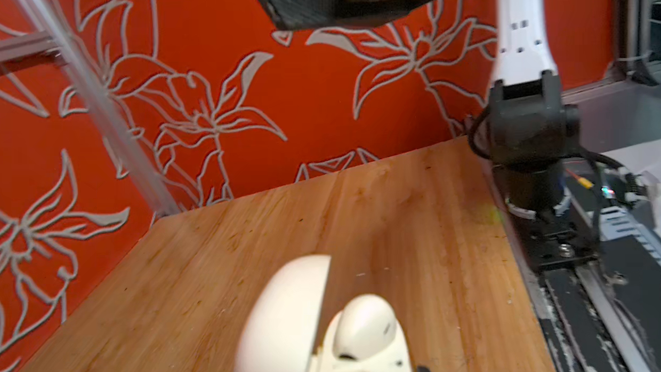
* **the earbud at (x=365, y=331) span across:** 1.4 cm.
* **the earbud at (x=365, y=331) camera distance:** 8.4 cm.
